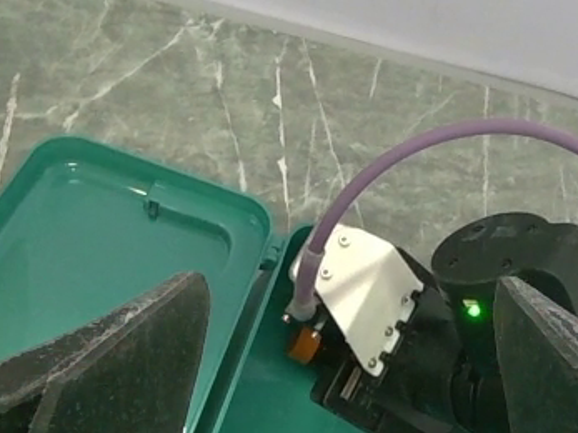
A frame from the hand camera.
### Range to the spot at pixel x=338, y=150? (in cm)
63.3 cm

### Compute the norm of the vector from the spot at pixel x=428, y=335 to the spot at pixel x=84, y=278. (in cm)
20.7 cm

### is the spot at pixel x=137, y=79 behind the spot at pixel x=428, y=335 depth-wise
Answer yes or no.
Yes

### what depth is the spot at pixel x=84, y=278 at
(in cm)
40.7 cm

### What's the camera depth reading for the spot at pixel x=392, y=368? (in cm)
36.5 cm

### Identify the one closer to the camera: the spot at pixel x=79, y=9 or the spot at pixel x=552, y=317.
The spot at pixel x=552, y=317

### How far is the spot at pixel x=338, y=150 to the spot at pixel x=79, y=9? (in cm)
26.2 cm

